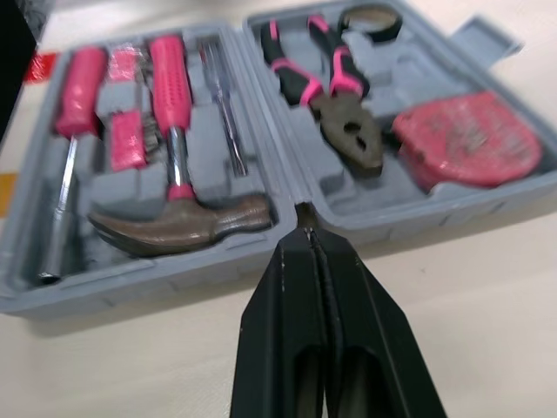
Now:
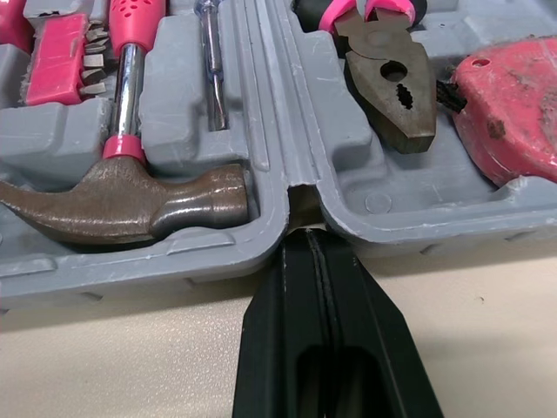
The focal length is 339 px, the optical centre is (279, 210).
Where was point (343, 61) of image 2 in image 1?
[318, 124]
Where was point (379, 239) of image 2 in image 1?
[354, 226]
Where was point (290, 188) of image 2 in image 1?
[295, 205]
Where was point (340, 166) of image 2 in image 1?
[325, 190]
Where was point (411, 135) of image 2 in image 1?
[367, 166]
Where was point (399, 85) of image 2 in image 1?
[356, 136]
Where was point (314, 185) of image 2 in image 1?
[310, 202]
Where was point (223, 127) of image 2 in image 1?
[244, 174]
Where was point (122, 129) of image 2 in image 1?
[178, 181]
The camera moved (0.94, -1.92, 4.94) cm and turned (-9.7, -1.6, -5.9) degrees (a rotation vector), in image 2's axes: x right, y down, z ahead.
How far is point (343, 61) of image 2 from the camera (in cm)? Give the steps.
Same point in image 1: (318, 124)
Lens distortion: small
Without the rotation = (318, 124) rotated by (9.7, 1.6, 5.9) degrees = (343, 65)
Parallax in y = 65 - 61 = 4 px, too small to triangulate
Depth ≈ 12.3 cm
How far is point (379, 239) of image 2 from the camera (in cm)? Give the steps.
Same point in image 1: (354, 226)
Lens distortion: small
Without the rotation = (354, 226) rotated by (9.7, 1.6, 5.9) degrees = (365, 177)
Parallax in y = 177 - 239 = -62 px
Pixels from centre = 177 - 210 = -33 px
Depth = (focal length · move down - pixels from centre · move ahead) / parallax = (339 · (-1.92) - (-33) · 4.94) / (-62) = (-650.88 - (-163.02)) / (-62) = -487.86 / (-62) = 7.9 cm
